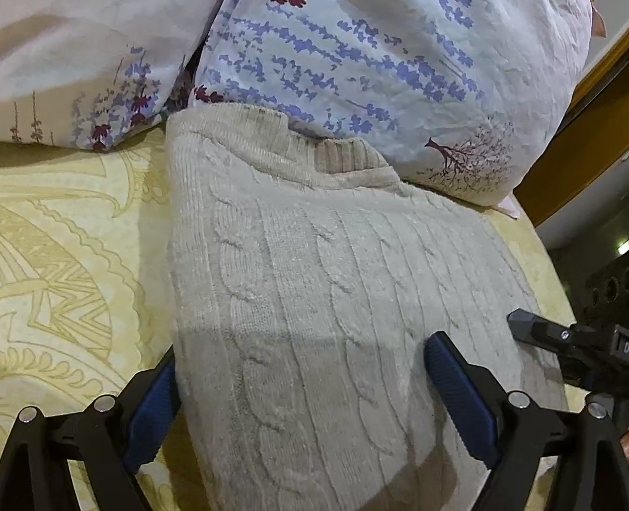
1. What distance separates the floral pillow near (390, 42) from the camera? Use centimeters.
Maybe 13.8 cm.
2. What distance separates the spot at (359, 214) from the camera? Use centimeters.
Maybe 13.9 cm.
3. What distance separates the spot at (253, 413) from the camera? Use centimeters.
Maybe 7.5 cm.
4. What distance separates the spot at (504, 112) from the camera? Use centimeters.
Maybe 19.4 cm.
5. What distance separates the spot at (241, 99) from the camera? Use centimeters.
Maybe 14.5 cm.
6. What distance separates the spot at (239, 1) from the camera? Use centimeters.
Maybe 12.0 cm.
